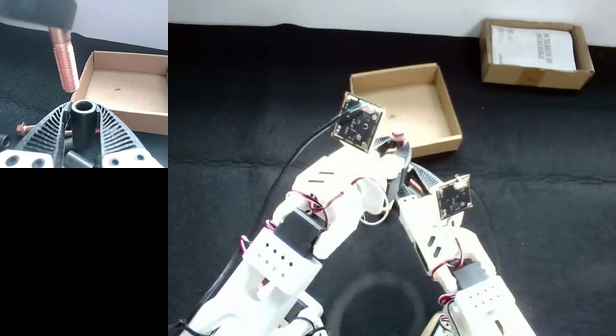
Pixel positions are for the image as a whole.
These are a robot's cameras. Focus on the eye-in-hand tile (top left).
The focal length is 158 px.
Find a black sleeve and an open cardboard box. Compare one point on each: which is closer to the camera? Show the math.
Black sleeve: pixel (84, 122), depth ≈ 11.6 cm
Open cardboard box: pixel (130, 84), depth ≈ 31.3 cm
Compare the depths: 11.6 < 31.3
Answer: black sleeve
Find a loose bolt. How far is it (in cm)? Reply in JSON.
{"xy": [23, 128], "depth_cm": 22.8}
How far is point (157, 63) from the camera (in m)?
0.313
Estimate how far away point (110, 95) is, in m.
0.292
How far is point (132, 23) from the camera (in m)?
0.405
